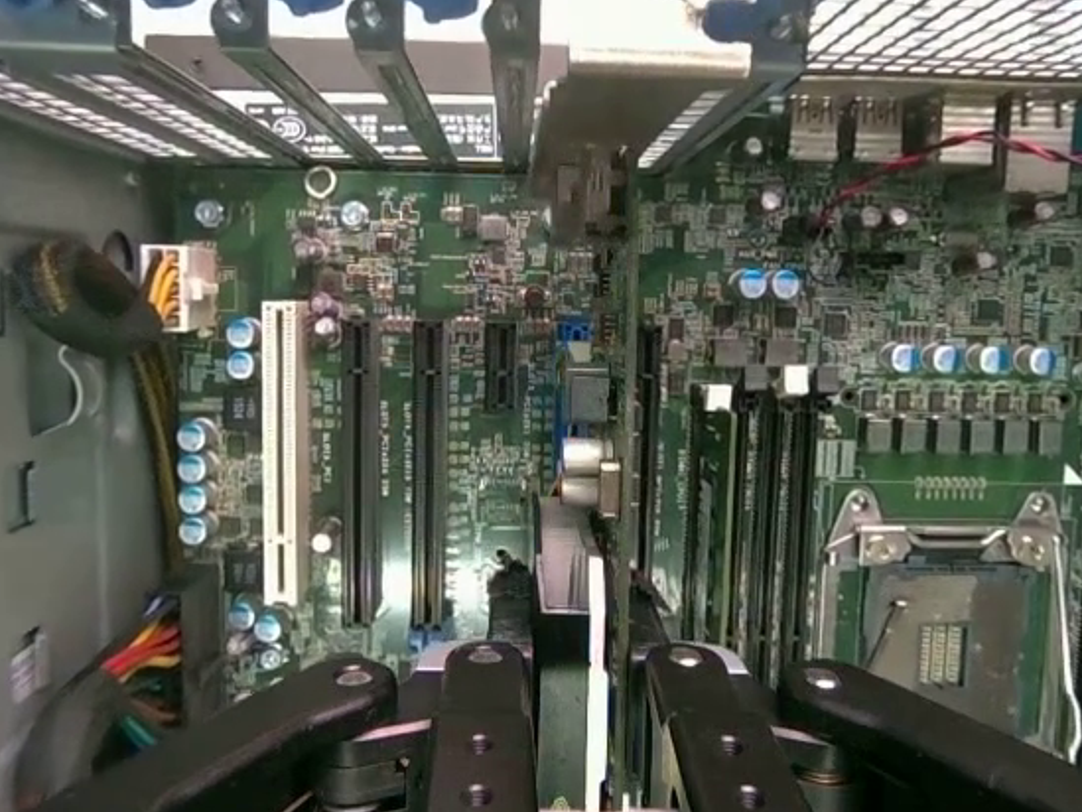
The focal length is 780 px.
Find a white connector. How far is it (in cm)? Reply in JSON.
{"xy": [188, 298], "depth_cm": 20.4}
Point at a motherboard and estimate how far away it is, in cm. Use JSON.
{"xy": [848, 391], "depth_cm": 23.0}
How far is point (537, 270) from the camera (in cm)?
22.6
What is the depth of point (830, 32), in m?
0.160
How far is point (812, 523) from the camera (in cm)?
23.3
